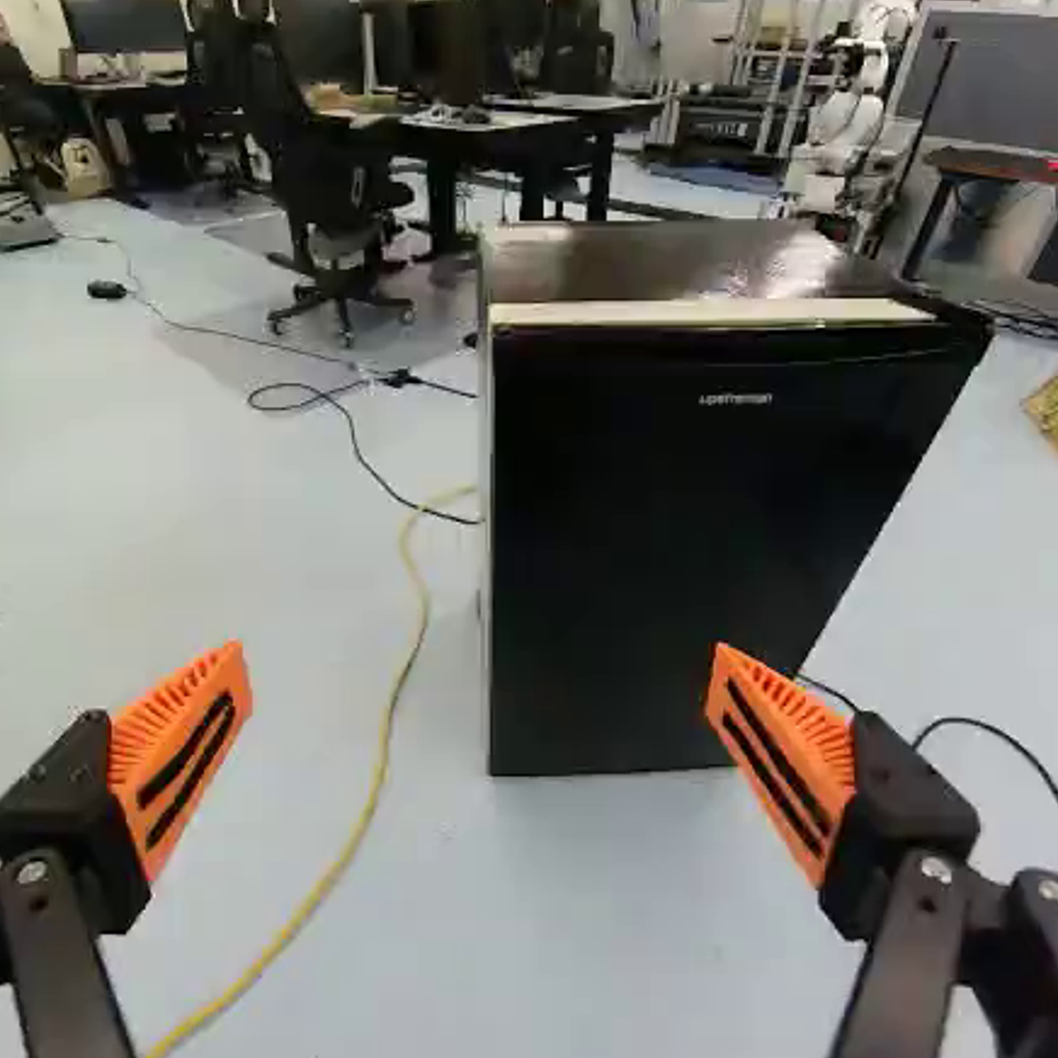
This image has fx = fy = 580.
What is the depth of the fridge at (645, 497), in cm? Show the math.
Real size ≈ 45.0 cm
Opposite edges: (487, 499), (900, 495)
Size in the image = √((900 - 487)² + (499 - 495)²) = 413 px
Depth = focal length · real size / size in the image = 580 · 45.0 / 413 = 63.2 cm
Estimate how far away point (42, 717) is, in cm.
109.5
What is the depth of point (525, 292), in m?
0.590
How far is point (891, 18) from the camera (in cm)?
210.0
